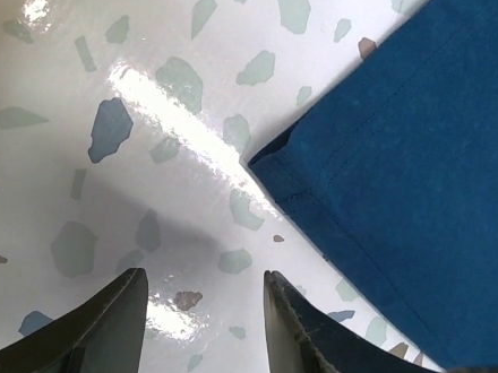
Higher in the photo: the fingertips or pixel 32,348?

The fingertips.

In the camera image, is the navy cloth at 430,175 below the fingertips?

No.

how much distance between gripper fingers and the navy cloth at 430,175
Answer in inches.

4.6 inches.

